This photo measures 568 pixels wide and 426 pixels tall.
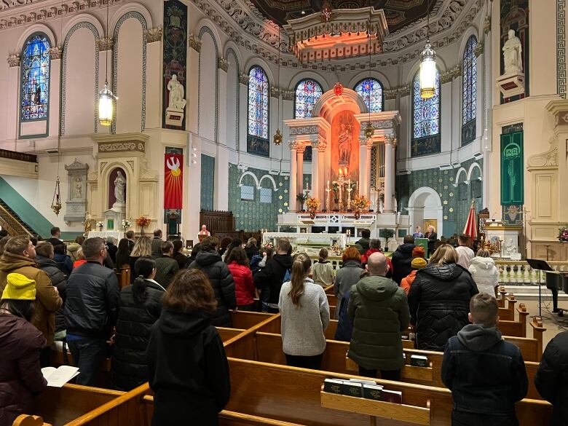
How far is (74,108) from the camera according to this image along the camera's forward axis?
55.6ft

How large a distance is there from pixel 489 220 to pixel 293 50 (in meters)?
8.64

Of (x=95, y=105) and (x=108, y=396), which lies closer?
(x=108, y=396)

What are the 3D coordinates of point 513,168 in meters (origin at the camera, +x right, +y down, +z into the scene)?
(6.63, -1.28, 12.31)

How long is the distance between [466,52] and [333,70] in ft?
23.2

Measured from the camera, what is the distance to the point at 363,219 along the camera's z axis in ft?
57.4

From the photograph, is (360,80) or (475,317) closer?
(475,317)

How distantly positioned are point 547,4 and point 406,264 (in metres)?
10.5

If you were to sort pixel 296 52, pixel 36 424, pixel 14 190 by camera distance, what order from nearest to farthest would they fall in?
pixel 36 424
pixel 296 52
pixel 14 190

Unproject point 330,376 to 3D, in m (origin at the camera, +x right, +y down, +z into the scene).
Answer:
(0.30, 1.04, 2.70)

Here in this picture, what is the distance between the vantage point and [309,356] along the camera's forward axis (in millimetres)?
3387

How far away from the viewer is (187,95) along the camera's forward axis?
15.8 m

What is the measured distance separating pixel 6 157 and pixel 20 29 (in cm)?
585

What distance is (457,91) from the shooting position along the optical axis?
17.8 metres

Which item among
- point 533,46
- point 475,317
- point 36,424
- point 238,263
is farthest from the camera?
point 533,46

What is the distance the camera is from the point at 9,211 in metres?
16.8

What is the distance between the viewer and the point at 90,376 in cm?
339

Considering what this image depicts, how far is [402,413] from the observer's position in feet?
7.43

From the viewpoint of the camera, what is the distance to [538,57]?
1186cm

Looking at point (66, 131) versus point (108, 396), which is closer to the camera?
point (108, 396)

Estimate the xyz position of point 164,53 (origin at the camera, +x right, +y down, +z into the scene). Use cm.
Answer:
(-435, -580, 1547)

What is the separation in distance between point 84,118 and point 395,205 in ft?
44.1

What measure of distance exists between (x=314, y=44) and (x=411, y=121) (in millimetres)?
7281
